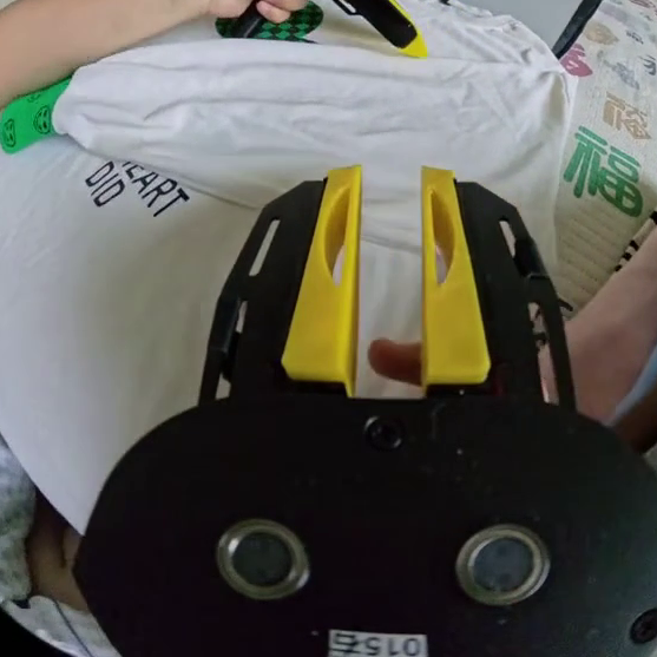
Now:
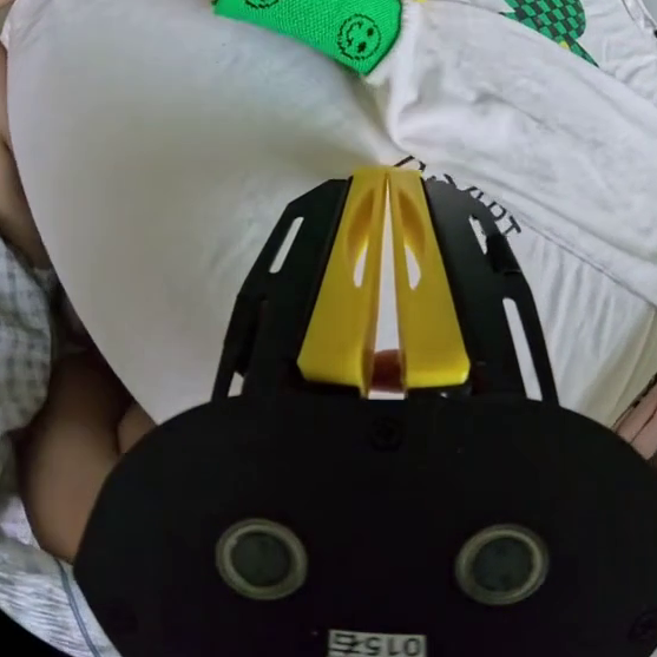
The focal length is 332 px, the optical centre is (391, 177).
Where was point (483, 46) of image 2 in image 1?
[173, 74]
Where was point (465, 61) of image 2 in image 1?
[151, 90]
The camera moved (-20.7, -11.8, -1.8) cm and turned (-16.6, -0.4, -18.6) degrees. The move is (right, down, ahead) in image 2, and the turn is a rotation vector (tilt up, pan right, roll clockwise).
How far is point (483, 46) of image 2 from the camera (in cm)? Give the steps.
Same point in image 1: (173, 74)
Lens distortion: too large to triangulate
Depth by eye ≈ 22.4 cm
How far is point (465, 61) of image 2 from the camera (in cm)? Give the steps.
Same point in image 1: (151, 90)
Lens distortion: too large to triangulate
Depth by eye ≈ 21.4 cm
